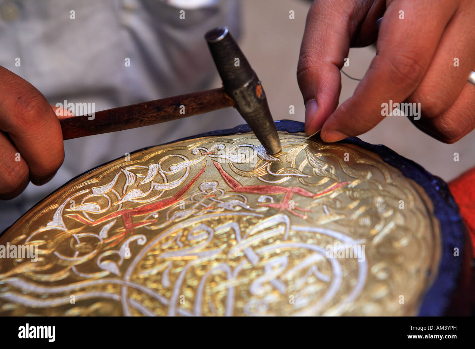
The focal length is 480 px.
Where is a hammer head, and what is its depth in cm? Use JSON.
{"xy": [242, 87], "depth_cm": 17.0}
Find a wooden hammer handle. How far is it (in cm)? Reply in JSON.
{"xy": [145, 114], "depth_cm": 18.9}
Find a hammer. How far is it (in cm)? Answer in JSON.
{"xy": [194, 102], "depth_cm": 18.2}
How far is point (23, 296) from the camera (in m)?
0.157
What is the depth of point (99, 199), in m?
0.190
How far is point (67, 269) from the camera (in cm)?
16.2
